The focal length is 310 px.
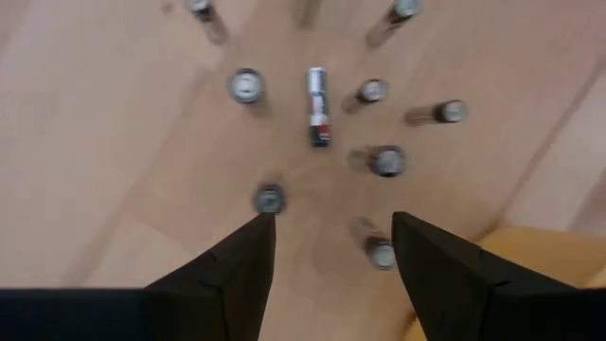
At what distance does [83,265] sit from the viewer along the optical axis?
0.541 feet

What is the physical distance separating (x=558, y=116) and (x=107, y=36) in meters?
0.261

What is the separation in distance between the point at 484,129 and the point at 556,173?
58 mm

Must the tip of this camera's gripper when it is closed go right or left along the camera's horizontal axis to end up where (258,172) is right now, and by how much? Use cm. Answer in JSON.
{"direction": "left", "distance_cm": 3.6}

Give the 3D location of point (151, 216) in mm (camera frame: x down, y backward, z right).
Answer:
(23, -166, -84)

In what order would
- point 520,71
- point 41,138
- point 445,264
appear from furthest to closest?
point 520,71, point 41,138, point 445,264

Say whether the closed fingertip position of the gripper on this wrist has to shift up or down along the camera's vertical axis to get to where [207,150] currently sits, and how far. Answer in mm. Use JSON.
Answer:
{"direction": "up", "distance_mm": 32}

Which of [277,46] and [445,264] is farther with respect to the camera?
[277,46]

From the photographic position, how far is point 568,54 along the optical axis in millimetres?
184

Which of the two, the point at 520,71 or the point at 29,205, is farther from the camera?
the point at 520,71

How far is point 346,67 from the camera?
0.170m

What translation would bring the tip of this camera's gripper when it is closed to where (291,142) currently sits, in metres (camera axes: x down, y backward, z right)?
(-0.036, -0.061, -0.018)

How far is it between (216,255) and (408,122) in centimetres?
14.0

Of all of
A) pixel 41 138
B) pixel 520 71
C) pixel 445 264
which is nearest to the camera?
pixel 445 264

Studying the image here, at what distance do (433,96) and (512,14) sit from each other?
0.220 ft

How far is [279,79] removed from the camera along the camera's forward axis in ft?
0.546

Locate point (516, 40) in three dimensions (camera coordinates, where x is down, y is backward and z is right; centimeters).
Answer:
(-7.9, -17.9, 12.5)

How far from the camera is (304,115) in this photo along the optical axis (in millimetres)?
170

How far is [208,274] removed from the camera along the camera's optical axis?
6.3 cm

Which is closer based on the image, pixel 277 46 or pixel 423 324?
pixel 423 324

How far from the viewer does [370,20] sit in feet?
0.553

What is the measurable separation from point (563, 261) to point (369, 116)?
0.109 meters

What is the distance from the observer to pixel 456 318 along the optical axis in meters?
0.069

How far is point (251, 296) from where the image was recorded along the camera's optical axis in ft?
0.282

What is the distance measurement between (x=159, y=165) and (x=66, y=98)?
5.6 centimetres

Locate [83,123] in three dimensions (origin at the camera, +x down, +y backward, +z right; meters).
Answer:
(-0.026, -0.157, -0.115)

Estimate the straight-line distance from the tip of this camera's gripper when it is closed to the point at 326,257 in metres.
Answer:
0.076
